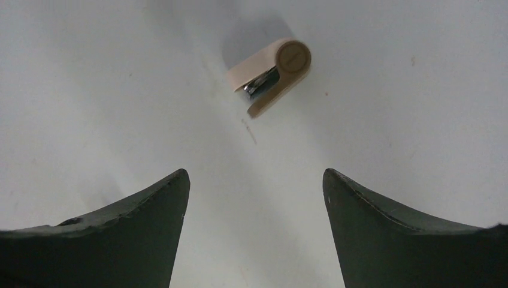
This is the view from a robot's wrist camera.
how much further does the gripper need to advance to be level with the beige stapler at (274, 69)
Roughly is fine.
around 9 centimetres
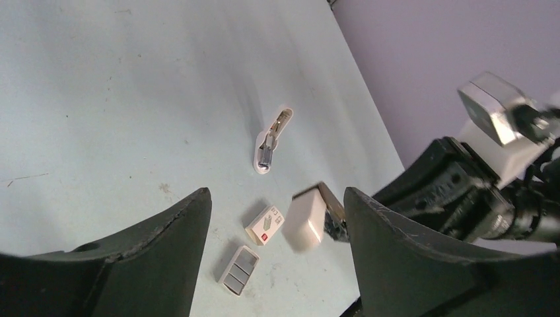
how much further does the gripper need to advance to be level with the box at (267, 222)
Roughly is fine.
around 10 centimetres
